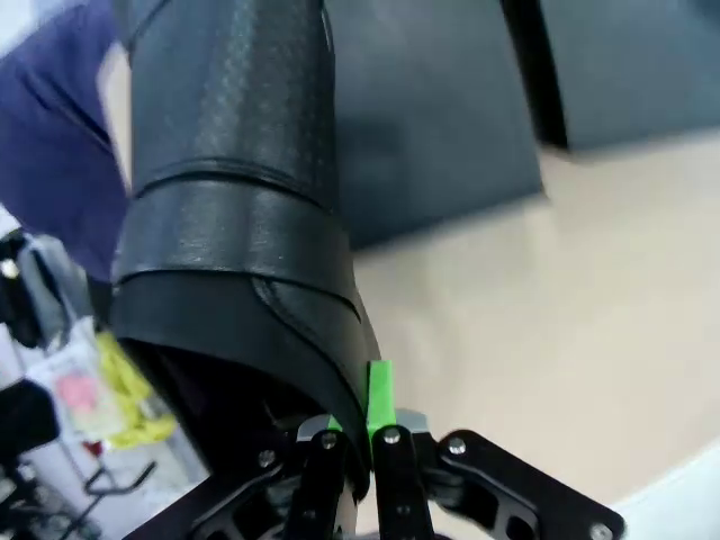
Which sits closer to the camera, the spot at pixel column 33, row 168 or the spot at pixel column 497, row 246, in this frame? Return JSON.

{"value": "spot at pixel column 497, row 246"}

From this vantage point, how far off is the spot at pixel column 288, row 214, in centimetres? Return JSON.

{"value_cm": 10.5}

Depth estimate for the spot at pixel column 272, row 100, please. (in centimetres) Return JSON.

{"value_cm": 11.2}

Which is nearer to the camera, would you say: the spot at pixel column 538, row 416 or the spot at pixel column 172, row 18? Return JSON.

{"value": "spot at pixel column 172, row 18"}

